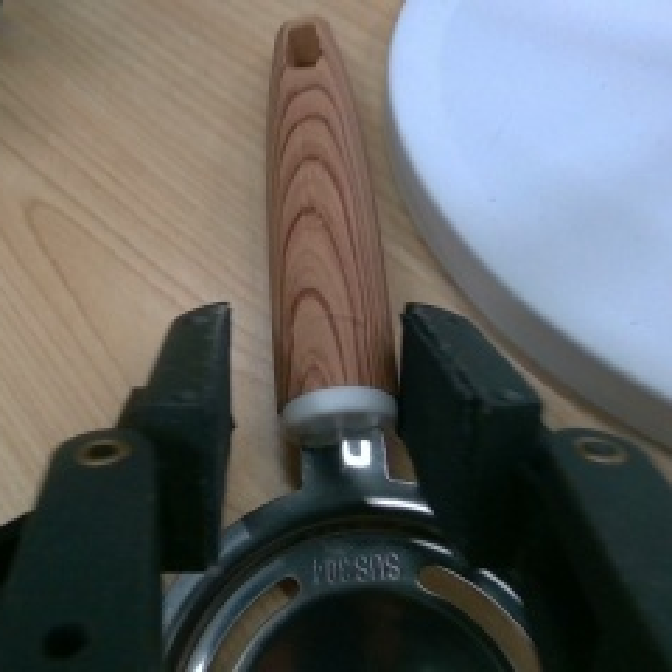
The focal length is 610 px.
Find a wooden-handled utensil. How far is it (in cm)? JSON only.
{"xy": [323, 236], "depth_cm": 11.8}
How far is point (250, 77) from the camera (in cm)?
17.1
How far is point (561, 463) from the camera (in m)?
0.07
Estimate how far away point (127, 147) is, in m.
0.16
